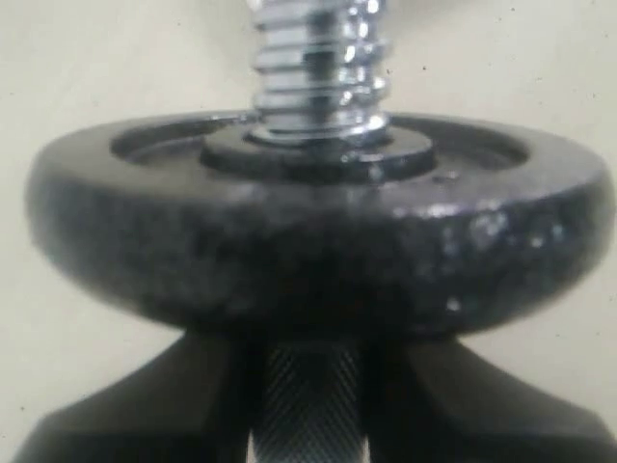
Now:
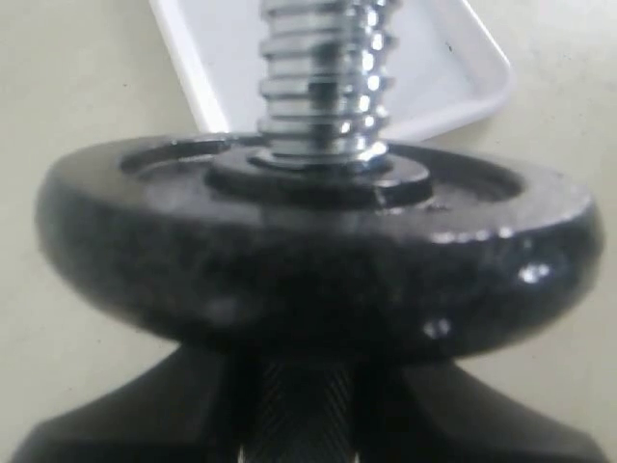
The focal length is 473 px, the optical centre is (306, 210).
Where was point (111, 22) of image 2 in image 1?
out of view
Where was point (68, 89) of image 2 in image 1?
out of view
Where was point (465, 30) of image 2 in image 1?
out of view
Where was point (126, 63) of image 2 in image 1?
out of view
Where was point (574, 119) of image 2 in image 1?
out of view
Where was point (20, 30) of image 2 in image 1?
out of view
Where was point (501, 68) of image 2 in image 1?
out of view
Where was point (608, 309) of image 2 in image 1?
out of view
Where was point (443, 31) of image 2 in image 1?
out of view
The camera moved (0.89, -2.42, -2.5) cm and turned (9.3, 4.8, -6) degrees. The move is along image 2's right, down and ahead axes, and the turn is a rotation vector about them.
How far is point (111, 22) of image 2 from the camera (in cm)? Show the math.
Same point in image 1: out of view, so can't triangulate
Estimated depth: about 35.8 cm
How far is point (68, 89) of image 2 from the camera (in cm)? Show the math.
Same point in image 1: out of view, so can't triangulate
Estimated depth: about 33.3 cm
